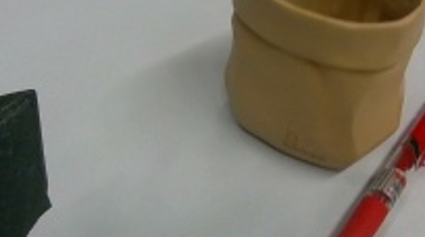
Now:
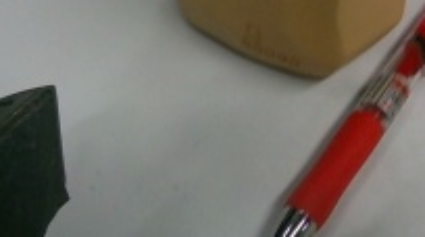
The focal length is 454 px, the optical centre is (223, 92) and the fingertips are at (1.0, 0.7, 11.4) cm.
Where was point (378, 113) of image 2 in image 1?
[383, 197]
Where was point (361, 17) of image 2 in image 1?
[368, 130]
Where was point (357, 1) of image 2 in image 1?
[365, 118]
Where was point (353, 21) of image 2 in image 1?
[362, 133]
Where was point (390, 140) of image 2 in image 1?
[394, 218]
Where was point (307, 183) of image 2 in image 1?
out of view
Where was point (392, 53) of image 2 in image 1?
[392, 152]
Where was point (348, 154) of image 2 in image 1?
[363, 227]
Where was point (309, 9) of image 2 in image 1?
[332, 123]
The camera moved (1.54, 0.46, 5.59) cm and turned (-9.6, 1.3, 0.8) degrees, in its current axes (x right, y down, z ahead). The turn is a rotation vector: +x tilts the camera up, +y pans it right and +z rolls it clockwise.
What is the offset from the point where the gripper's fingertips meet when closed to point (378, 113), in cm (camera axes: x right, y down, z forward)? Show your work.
Match in image 1: (383, 197)
Lens distortion: small
With the camera's turn undone = (383, 197) rotated by (9.6, -1.3, -0.8) degrees = (369, 117)
Shift in x = 369 − 378 = -9 px, too small to triangulate
Depth by eye ≈ 13.5 cm
Right of the camera = (x − centre x) × depth ÷ focal length = (378 − 223) × 13.5 ÷ 454 = 4.6 cm
Down from the camera = (y − centre y) × depth ÷ focal length = (113 − 92) × 13.5 ÷ 454 = 0.6 cm
From the fingertips = (right, down, depth) − fingertips = (4.6, 0.6, 13.5) − (1.0, 0.7, 11.4) = (3.6, -0.1, 2.1) cm
Between the fingers? no
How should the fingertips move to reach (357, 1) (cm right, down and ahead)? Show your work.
Match in image 1: (365, 118)
Lens distortion: small
With the camera's turn undone = (365, 118) rotated by (9.6, -1.3, -0.8) degrees = (354, 40)
Shift in y = 40 − 1 = 39 px
Pixels from centre = 40 − 92 = -52 px
Depth = (focal length × move down − pixels from centre × move ahead) ÷ shift = (454 × 0.46 − (-52) × 5.59) ÷ 39 = (208.84 − (-290.68)) ÷ 39 = 499.52 ÷ 39 = 12.8 cm
Right of the camera = (x − centre x) × depth ÷ focal length = (357 − 223) × 12.8 ÷ 454 = 3.8 cm
Down from the camera = (y − centre y) × depth ÷ focal length = (1 − 92) × 12.8 ÷ 454 = -2.6 cm
From the fingertips = (right, down, depth) − fingertips = (3.8, -2.6, 12.8) − (1.0, 0.7, 11.4) = (2.8, -3.3, 1.4) cm
Between the fingers? no
